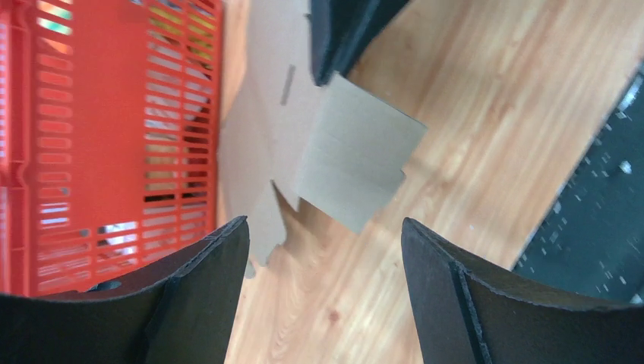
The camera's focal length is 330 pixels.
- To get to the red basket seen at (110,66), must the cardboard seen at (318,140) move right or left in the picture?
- Left.
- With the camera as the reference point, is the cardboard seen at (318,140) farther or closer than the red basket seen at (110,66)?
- Closer.
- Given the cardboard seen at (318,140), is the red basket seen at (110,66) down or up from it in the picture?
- Up.
